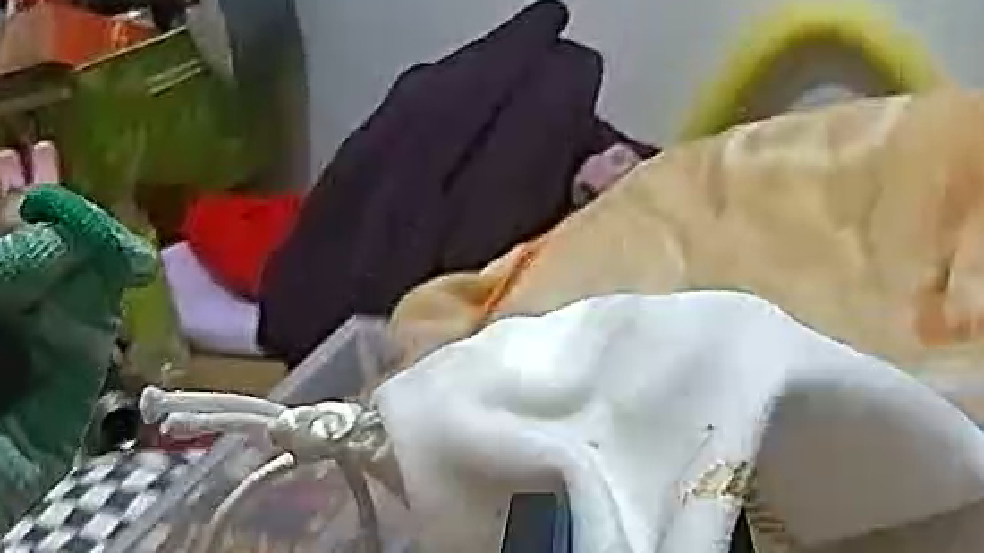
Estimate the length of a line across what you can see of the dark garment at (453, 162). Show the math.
Physical size: about 35.3 cm
Opposite edges: (271, 260), (598, 86)
Size in pixels = sqrt((598 - 271)^2 + (260 - 86)^2) = 370 px
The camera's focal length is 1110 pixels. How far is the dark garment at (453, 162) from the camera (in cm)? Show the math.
Distance from the camera = focal length * physical size / size in pixels = 1110 * 35.3 / 370 = 105.9 cm
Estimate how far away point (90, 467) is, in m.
0.449
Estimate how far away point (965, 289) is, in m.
0.727
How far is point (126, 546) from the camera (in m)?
0.272
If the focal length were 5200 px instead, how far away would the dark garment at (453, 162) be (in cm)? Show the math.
Distance from the camera = focal length * physical size / size in pixels = 5200 * 35.3 / 370 = 496.1 cm
